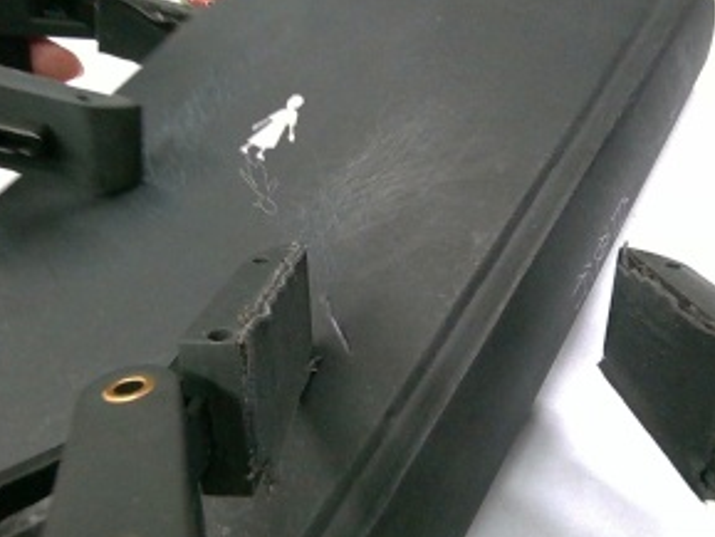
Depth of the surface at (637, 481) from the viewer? 0.129 m.
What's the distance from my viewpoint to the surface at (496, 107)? 0.117 m.
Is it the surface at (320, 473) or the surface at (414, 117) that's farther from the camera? The surface at (414, 117).
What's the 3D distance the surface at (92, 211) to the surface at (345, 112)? 0.069 m.
